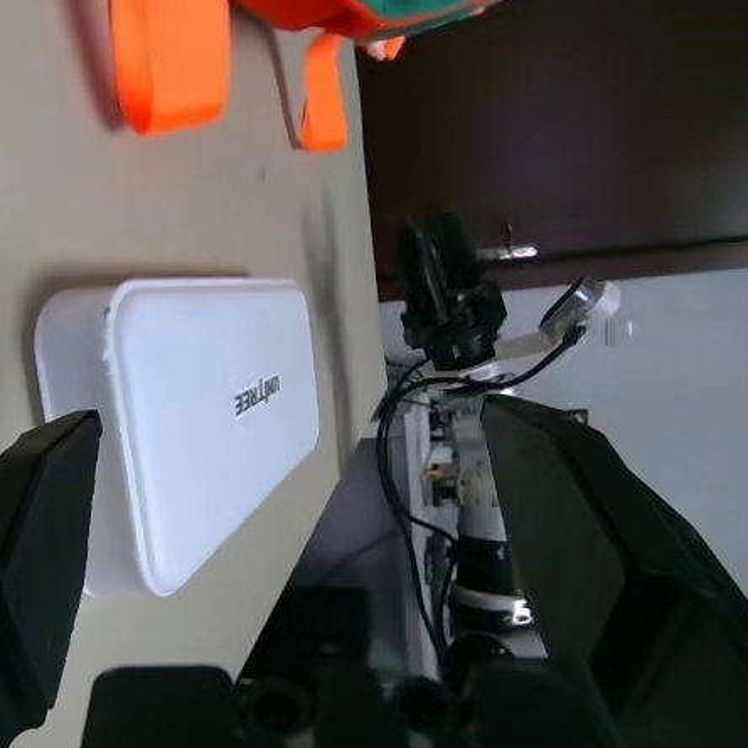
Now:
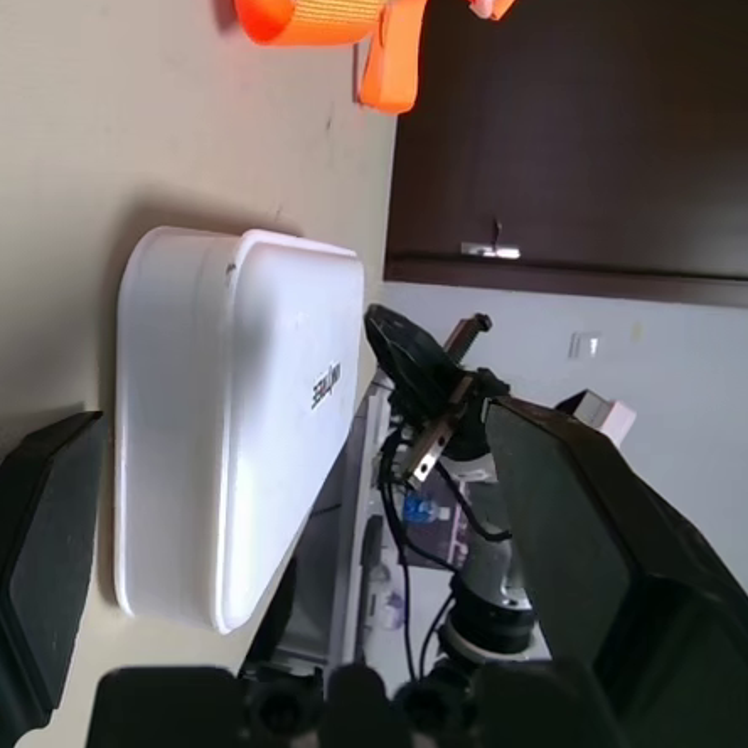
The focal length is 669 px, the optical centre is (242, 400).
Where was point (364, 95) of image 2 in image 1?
[304, 141]
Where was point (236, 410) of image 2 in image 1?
[133, 424]
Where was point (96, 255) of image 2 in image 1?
[9, 320]
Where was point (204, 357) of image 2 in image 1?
[100, 384]
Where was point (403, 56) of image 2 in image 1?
[331, 101]
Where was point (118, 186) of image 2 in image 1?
[22, 267]
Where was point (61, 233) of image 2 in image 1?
out of view
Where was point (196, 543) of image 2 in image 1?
[121, 530]
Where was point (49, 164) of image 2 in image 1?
out of view
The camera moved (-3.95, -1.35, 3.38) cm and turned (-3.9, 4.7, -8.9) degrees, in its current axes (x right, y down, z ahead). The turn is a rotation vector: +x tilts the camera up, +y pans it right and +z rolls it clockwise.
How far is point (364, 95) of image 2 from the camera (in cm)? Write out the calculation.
Same point in image 1: (304, 141)
Lens distortion: small
With the camera's turn undone = (304, 141) rotated by (3.9, -4.7, 8.9) degrees = (294, 98)
Shift in x = 294 - 364 = -70 px
Pixels from centre = 294 - 242 = 52 px
Depth = (focal length * move right - pixels from centre * move ahead) / shift = (669 * (-3.95) - 52 * 3.38) / (-70) = (-2642.55 - 175.76) / (-70) = -2818.31 / (-70) = 40.3 cm
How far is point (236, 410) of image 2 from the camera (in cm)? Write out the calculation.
Same point in image 1: (133, 424)
Lens distortion: small
With the camera's turn undone = (133, 424) rotated by (3.9, -4.7, 8.9) degrees = (77, 357)
Shift in x = 77 - 236 = -159 px
Pixels from centre = 77 - 242 = -165 px
Depth = (focal length * move right - pixels from centre * move ahead) / shift = (669 * (-3.95) - (-165) * 3.38) / (-159) = (-2642.55 - (-557.7)) / (-159) = -2084.85 / (-159) = 13.1 cm
